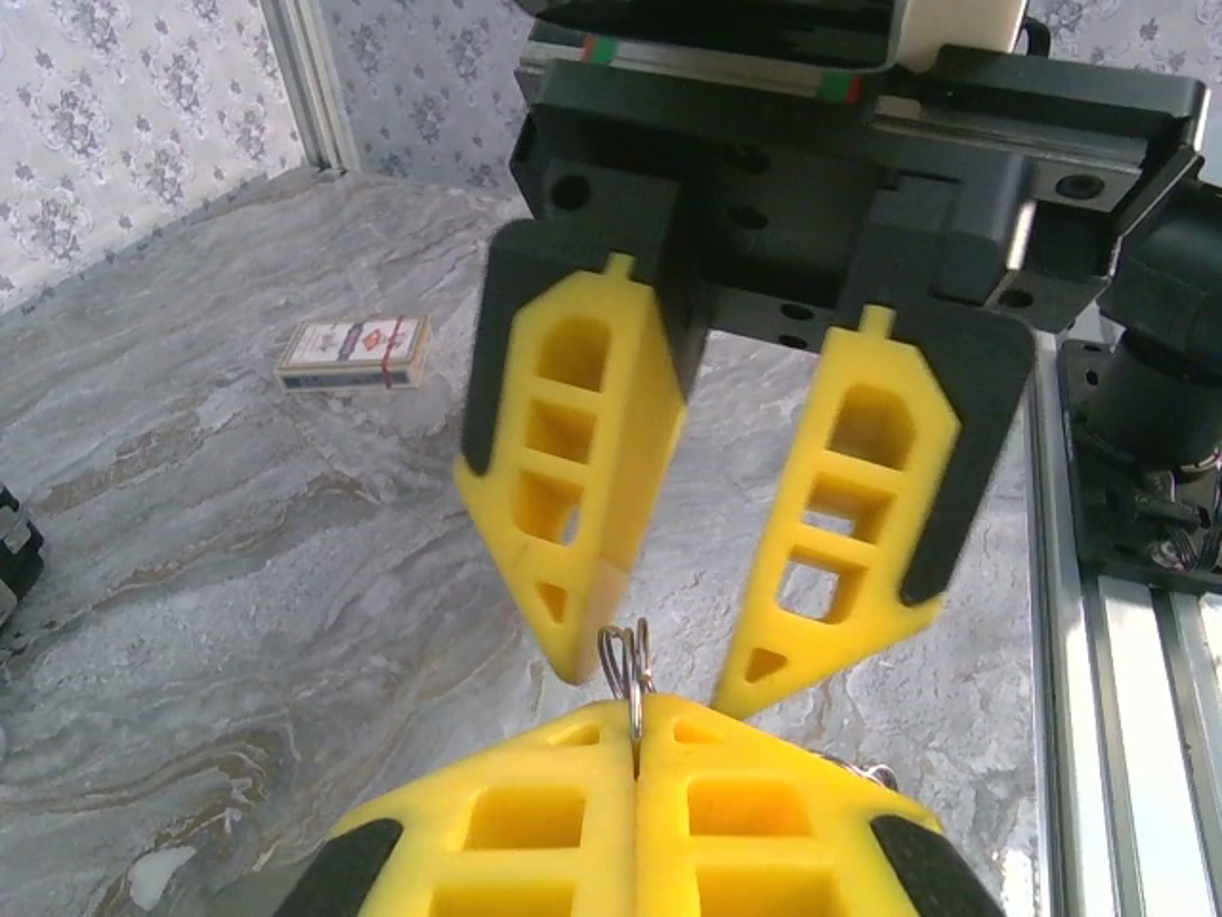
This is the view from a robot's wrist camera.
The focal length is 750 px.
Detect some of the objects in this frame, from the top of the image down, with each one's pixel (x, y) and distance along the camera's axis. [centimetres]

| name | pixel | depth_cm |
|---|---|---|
| black plastic object | [1161, 109] | 9.7 |
| playing card box | [380, 352] | 47.5 |
| black plastic object | [21, 545] | 34.6 |

